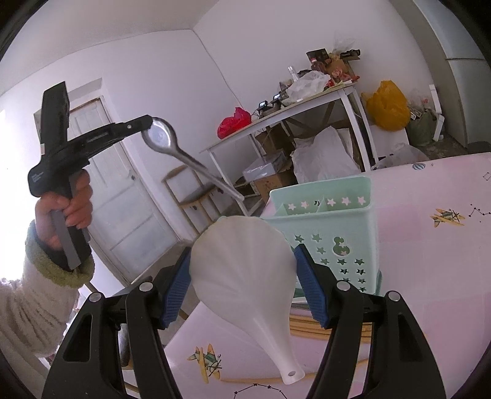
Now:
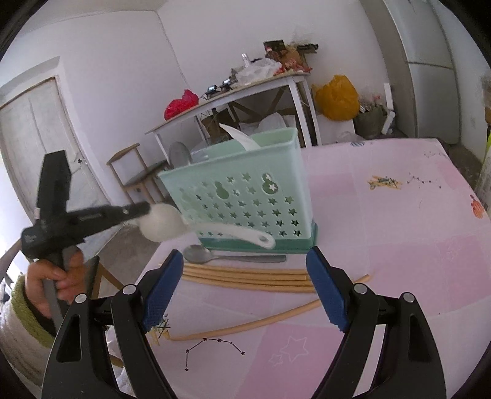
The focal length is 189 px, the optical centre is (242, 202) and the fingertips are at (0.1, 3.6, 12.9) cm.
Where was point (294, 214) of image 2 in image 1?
[362, 274]
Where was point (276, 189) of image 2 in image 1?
[348, 252]
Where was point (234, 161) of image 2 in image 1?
[305, 222]
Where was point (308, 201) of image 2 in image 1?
[377, 258]
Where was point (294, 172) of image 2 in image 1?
[368, 237]
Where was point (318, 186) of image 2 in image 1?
[382, 223]
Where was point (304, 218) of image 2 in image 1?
[372, 278]
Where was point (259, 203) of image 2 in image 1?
[327, 262]
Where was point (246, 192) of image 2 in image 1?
[315, 252]
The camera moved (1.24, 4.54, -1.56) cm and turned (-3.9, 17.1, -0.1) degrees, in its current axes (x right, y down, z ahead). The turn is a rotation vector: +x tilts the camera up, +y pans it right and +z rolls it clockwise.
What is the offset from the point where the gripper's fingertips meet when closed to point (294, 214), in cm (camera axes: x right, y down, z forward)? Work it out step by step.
In image 1: (362, 274)
Lens distortion: too large to triangulate
Depth ≈ 19.4 cm
Right of the camera ≈ 5.5 cm
Down from the camera ≈ 1.3 cm
From the fingertips = (right, down, depth) - fingertips = (5.5, 1.3, 19.4) - (0.1, 3.6, 12.9) = (5.4, -2.3, 6.5) cm
If I closed now, would that point be between the fingertips? no
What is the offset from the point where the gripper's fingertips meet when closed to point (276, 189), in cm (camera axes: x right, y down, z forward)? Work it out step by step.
In image 1: (348, 252)
Lens distortion: too large to triangulate
Depth ≈ 18.2 cm
Right of the camera = (x - centre x) · depth / focal length = (276 - 242) · 18.2 / 189 = 3.3 cm
Down from the camera = (y - centre y) · depth / focal length = (189 - 202) · 18.2 / 189 = -1.3 cm
From the fingertips = (right, down, depth) - fingertips = (3.3, -1.3, 18.2) - (0.1, 3.6, 12.9) = (3.2, -4.9, 5.3) cm
If I closed now, would that point be between the fingertips? no
